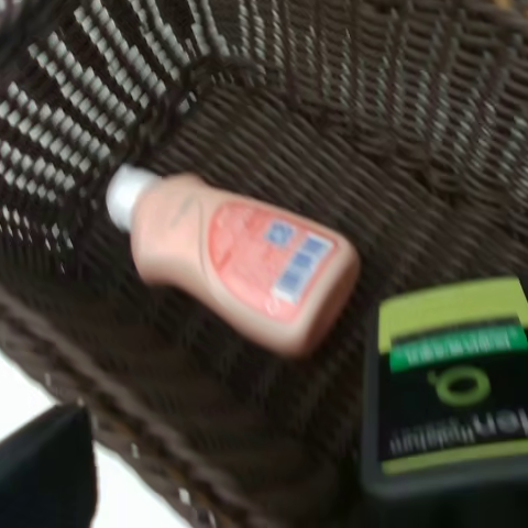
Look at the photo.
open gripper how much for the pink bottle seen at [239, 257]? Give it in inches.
That'd be about 1.8 in.
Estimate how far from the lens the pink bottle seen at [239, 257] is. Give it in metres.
It's 0.252 m away.
